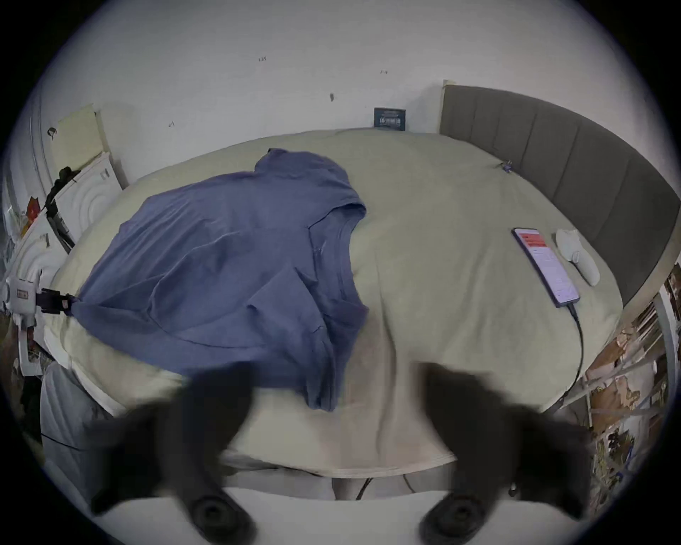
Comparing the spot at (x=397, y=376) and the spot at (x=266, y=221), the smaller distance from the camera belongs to the spot at (x=397, y=376).
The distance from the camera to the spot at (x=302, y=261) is 256 mm.
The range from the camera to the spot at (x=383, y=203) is 306 mm.
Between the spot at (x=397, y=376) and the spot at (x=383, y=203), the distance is 253 mm.
